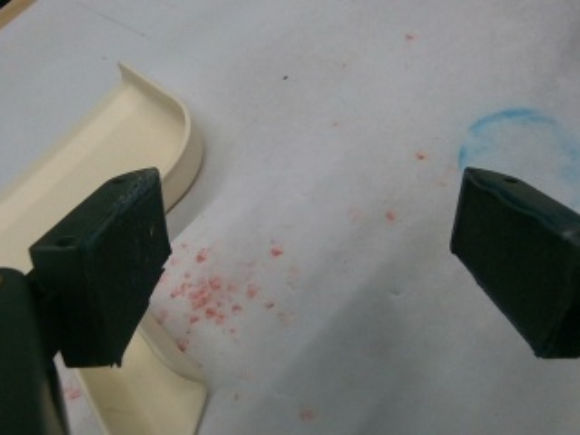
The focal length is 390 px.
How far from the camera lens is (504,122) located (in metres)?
0.155

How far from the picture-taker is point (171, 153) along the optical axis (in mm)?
196

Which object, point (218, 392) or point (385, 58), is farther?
point (385, 58)

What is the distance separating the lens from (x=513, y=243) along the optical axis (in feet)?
0.276

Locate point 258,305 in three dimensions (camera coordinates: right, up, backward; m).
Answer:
(-0.012, -0.033, -0.147)

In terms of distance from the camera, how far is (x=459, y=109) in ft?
0.537

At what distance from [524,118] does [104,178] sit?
195mm

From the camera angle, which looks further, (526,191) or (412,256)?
(412,256)

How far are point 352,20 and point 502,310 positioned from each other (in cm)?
17.5

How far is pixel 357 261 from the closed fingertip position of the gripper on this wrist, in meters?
0.047

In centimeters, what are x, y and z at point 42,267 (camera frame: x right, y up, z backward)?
(-4.4, -0.9, -7.0)

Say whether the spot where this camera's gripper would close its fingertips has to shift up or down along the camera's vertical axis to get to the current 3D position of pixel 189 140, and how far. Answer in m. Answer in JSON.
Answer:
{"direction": "up", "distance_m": 0.029}

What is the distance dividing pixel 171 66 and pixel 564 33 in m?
0.201

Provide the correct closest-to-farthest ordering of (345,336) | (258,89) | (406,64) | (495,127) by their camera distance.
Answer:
(345,336)
(495,127)
(406,64)
(258,89)

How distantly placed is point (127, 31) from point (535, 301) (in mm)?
288

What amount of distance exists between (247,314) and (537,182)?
11.6 cm

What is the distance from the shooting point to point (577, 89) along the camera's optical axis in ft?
0.502

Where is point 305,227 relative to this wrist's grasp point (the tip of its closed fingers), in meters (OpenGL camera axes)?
(0.001, -0.009, -0.050)

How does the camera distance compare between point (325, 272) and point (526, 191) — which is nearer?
point (526, 191)

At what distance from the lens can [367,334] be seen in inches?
5.18

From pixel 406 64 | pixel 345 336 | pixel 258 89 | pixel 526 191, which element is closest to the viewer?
pixel 526 191

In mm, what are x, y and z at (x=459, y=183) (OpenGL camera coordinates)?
(64, 13, -148)

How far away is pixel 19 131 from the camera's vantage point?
0.810 ft

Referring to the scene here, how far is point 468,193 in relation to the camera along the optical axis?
0.319 feet

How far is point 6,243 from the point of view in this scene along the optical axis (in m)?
0.198

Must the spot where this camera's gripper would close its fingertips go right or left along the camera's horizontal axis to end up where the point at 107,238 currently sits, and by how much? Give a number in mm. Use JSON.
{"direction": "left", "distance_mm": 40}

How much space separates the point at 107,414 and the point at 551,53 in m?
0.222
